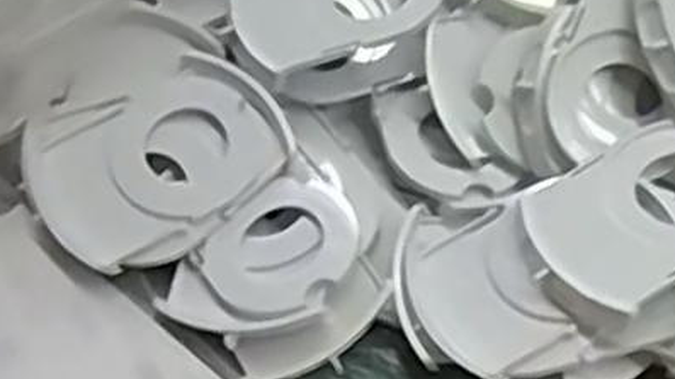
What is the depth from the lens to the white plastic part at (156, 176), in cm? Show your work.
Edges: (38, 218), (279, 108)
True size across the view ≈ 9.3 cm
Size in the image = √((279 − 38)² + (218 − 108)²) = 265 px
Focal length ≈ 1100 px
Depth = focal length × true size / size in the image = 1100 × 9.3 / 265 = 38.6 cm
